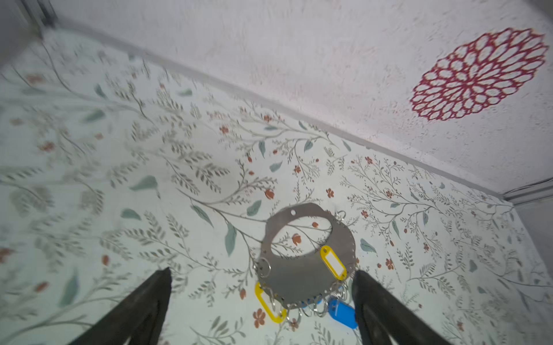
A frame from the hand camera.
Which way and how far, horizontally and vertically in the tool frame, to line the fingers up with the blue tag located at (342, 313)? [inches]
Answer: To line the gripper up with the blue tag located at (342, 313) in its own frame, it should move 4 inches right and 8 inches down.
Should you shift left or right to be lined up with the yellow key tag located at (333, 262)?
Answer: Right.
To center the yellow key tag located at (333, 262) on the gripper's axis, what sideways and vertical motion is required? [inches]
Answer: Aligning the claw with the yellow key tag located at (333, 262) in the tool frame takes 4 inches right and 6 inches down.
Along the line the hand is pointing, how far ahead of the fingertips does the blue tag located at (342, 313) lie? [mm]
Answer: 90 millimeters ahead.
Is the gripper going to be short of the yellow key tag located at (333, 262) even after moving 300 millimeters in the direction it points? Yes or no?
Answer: no
